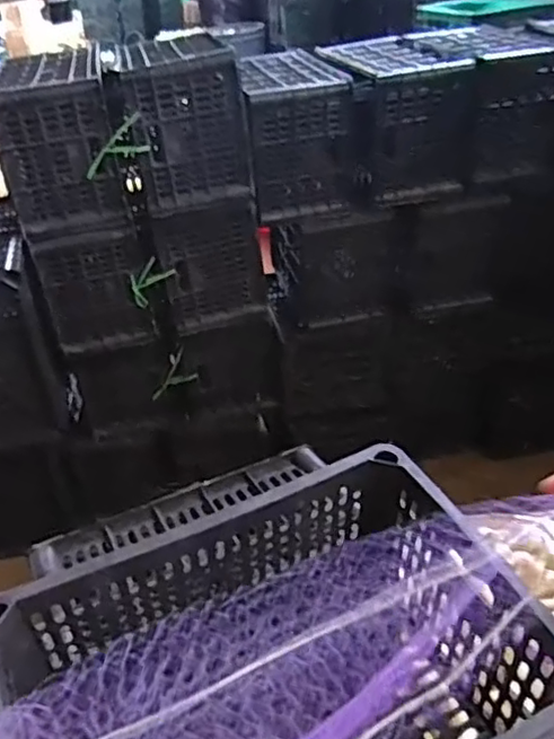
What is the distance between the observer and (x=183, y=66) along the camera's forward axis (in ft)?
4.186

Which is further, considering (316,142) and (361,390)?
(361,390)

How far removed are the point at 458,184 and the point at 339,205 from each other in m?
0.289

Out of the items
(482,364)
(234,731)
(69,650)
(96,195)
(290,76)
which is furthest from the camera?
(482,364)

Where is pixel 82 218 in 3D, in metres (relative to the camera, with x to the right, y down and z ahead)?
(-0.401, -0.312, 1.382)

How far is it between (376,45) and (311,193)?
521 millimetres

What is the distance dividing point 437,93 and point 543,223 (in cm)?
46.2

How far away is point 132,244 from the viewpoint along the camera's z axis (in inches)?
55.53

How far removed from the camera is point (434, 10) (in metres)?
2.222

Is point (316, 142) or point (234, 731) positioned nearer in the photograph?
point (234, 731)

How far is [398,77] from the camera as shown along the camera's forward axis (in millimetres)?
1452

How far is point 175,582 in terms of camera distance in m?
0.657

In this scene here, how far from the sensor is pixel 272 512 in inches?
27.17

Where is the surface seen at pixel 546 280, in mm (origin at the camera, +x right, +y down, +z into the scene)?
(690, -229, 1789)

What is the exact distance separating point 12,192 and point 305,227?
62.9 cm

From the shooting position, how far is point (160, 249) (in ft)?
4.710

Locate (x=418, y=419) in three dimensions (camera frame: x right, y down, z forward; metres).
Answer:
(0.403, 0.142, 1.980)

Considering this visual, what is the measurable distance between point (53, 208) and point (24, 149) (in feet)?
0.408

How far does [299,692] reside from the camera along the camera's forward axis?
343 mm

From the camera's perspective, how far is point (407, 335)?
71.21 inches

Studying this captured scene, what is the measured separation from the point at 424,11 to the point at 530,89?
0.878 metres

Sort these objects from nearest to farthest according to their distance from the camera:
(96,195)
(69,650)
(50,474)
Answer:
(69,650) < (96,195) < (50,474)

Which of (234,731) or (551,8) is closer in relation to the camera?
(234,731)
